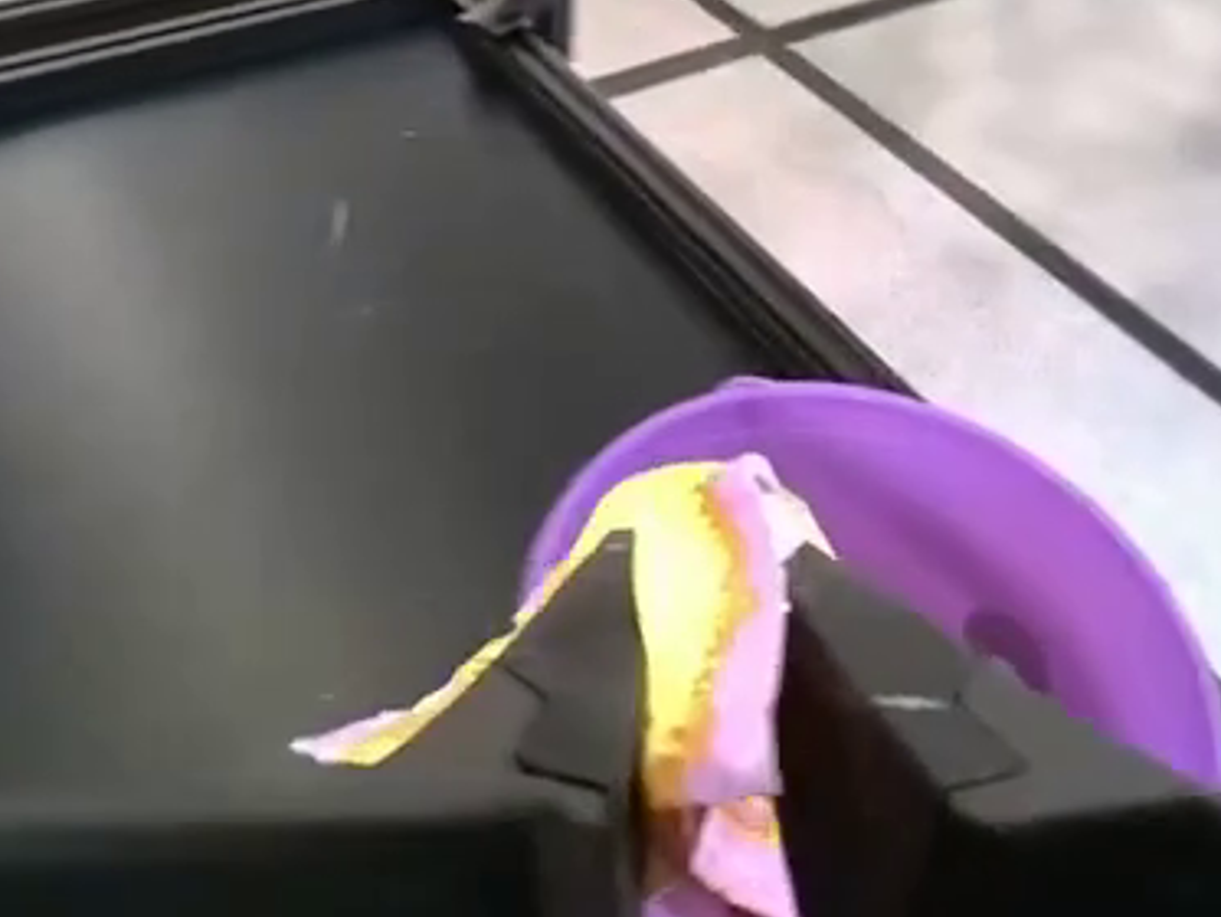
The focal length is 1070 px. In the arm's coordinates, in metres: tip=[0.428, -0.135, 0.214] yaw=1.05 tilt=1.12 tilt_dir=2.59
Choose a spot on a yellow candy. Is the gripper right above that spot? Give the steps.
Yellow candy: pixel (702, 630)
Going straight down, the gripper lands at: (694, 590)
Error right in the image: about -0.002 m
Error up in the image: about -0.014 m
Image right, in the arm's axes = (cos(yaw), sin(yaw)) = (cos(1.05), sin(1.05)) = (0.498, 0.867)
Image up, in the arm's axes = (-sin(yaw), cos(yaw)) = (-0.867, 0.498)
Move = error right * image right + error up * image up = -0.002 * (0.498, 0.867) + (-0.014) * (-0.867, 0.498) = (0.011, -0.009) m
Goal = tip + move = (0.428, -0.135) + (0.011, -0.009) = (0.439, -0.144) m
Distance to move = sqrt(0.011^2 + (-0.009)^2) = 0.014 m
Lined up (within 0.02 m)? 0.014 < 0.02, so yes
